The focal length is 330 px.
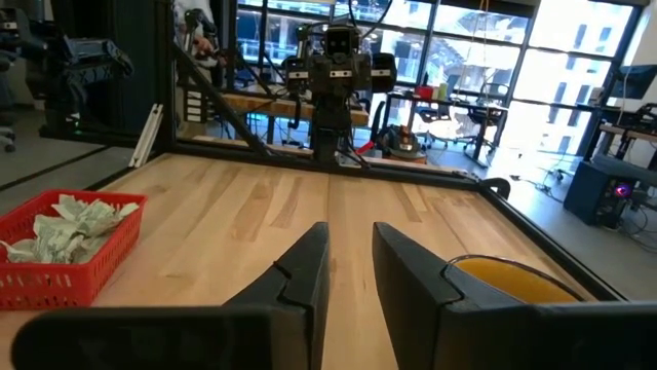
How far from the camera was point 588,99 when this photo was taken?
13.012ft

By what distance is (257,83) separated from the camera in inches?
78.40

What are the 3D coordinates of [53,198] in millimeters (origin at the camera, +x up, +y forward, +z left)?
(-17, 384, 315)

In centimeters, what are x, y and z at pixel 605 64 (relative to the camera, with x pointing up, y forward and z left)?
(140.6, 390.7, -328.1)

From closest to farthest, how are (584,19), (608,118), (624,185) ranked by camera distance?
(624,185), (608,118), (584,19)

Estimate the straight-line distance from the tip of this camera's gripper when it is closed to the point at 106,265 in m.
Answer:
0.31

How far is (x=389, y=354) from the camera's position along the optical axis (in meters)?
0.30

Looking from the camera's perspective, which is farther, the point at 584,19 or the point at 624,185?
the point at 584,19

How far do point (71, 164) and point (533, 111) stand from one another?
479.2 cm

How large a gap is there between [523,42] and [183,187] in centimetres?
454.2

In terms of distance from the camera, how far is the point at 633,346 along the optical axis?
0.04 m

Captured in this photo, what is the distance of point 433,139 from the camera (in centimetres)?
406.9

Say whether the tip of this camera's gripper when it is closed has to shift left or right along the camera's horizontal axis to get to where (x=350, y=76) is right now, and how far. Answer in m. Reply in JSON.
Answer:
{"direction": "right", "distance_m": 0.029}

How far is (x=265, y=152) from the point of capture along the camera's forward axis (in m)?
0.76

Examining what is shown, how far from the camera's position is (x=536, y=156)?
13.710 ft

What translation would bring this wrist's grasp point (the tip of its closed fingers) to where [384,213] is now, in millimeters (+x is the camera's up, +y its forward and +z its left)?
(-33, 482, -91)

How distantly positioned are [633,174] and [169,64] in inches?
136.65

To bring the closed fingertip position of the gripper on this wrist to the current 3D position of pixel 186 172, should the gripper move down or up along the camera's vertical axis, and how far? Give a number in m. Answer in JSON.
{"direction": "up", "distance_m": 0.041}

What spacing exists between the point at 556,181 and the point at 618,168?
2.466ft

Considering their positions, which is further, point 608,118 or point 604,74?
point 604,74

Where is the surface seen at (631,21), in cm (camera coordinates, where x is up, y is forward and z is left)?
(184.4, 378.0, -346.6)

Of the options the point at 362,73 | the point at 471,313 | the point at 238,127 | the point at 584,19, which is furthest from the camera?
the point at 584,19

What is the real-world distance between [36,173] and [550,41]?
5.20 meters

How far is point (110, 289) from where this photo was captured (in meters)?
0.33

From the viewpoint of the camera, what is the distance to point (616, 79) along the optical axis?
3.58 meters

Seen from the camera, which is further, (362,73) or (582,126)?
(582,126)

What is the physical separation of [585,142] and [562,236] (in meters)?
2.07
